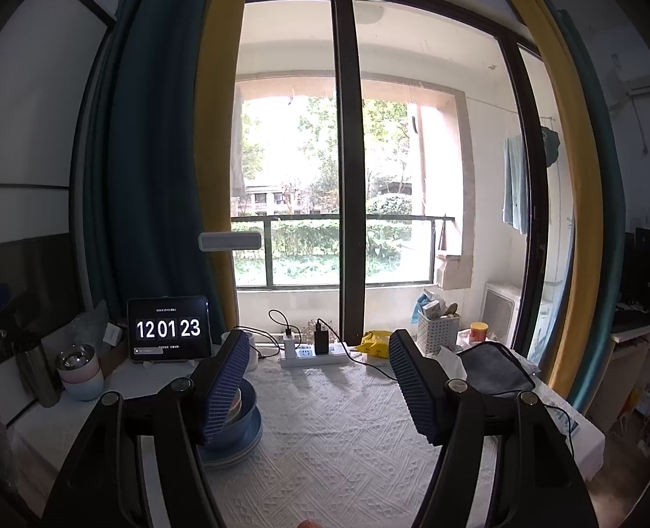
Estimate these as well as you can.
<question>Who's farther from the camera here, the white basket or the spot at (544, 236)?</question>
<answer>spot at (544, 236)</answer>
<question>How far back from the lens is the spot at (513, 215), in millimeters?</question>
<answer>1578</answer>
<question>Do you see a power strip anywhere?</question>
<answer>yes</answer>
<question>Estimate the true distance between the spot at (109, 294) and the yellow packet at (376, 343). Measure in millimeters.</question>
<answer>816</answer>
